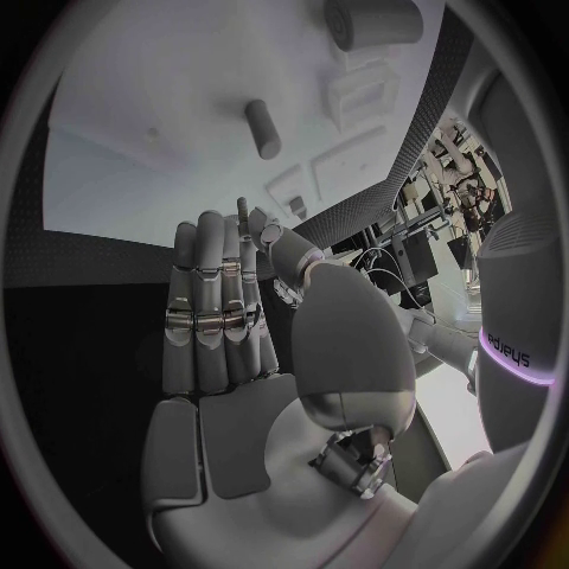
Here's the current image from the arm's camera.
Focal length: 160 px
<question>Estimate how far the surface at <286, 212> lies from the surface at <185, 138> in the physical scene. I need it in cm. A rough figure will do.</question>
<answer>Approximately 20 cm.</answer>
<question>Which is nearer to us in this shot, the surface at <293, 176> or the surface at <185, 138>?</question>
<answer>Closer: the surface at <185, 138></answer>
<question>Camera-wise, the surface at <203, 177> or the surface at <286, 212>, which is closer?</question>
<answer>The surface at <203, 177>, I think.</answer>
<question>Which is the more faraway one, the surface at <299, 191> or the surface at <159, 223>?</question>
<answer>I'd go with the surface at <299, 191>.</answer>
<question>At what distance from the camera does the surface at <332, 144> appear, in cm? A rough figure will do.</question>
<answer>16 cm or so.</answer>
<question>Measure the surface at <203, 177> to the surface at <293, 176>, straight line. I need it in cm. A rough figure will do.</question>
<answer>Around 11 cm, point to point.</answer>
